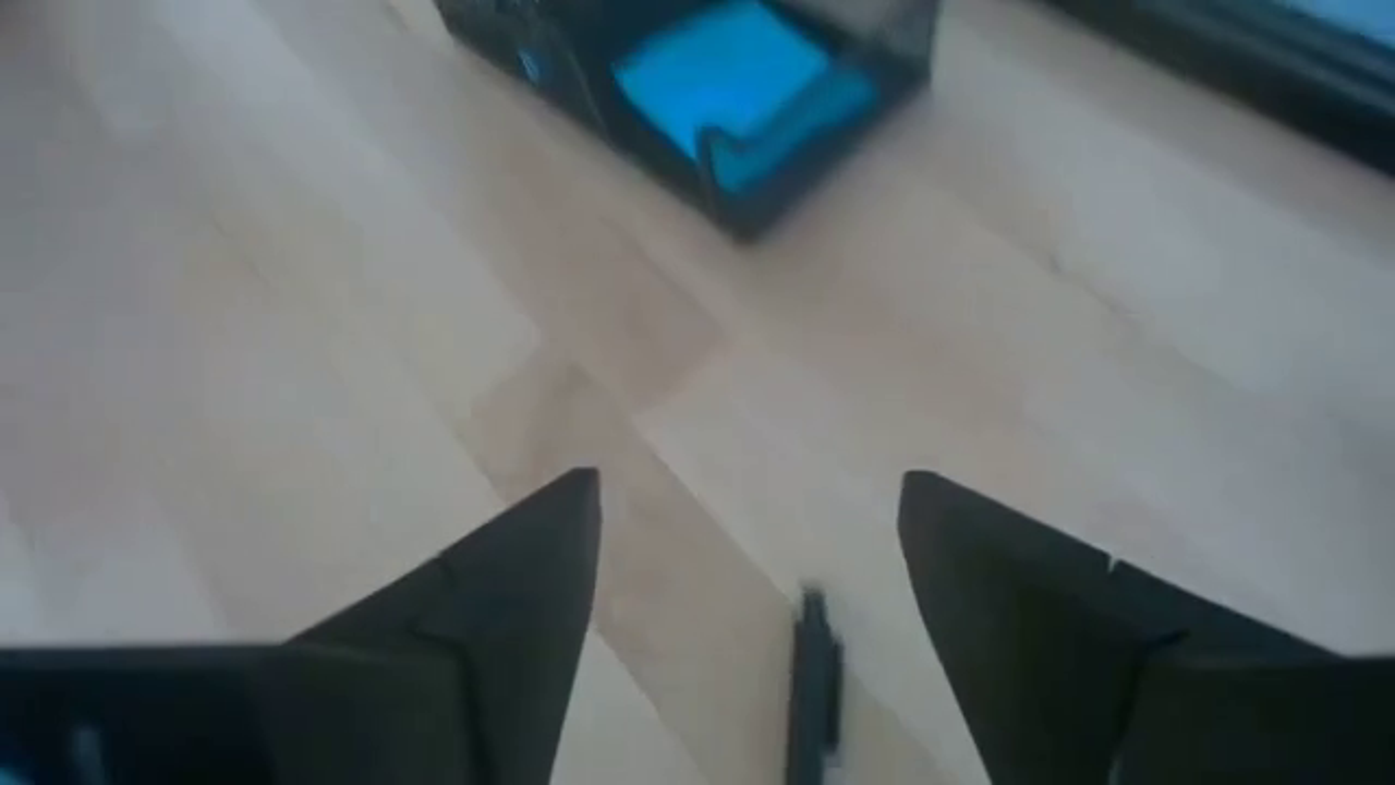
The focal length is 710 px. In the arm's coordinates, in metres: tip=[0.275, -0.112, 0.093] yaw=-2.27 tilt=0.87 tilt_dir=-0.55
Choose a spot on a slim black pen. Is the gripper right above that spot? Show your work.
Slim black pen: at (814, 677)
Where the gripper would land: (795, 629)
Error right in the image: about 0.005 m
Error up in the image: about -0.013 m
Image right, in the arm's axes = (cos(yaw), sin(yaw)) = (cos(-2.27), sin(-2.27)) = (-0.644, -0.765)
Image up, in the arm's axes = (-sin(yaw), cos(yaw)) = (0.765, -0.644)
Move = error right * image right + error up * image up = 0.005 * (-0.644, -0.765) + (-0.013) * (0.765, -0.644) = (-0.013, 0.005) m
Goal = tip + move = (0.275, -0.112) + (-0.013, 0.005) = (0.262, -0.107) m
Length of the move = sqrt((-0.013)^2 + 0.005^2) = 0.014 m
Lined up (within 0.02 m)? 0.014 < 0.02, so yes
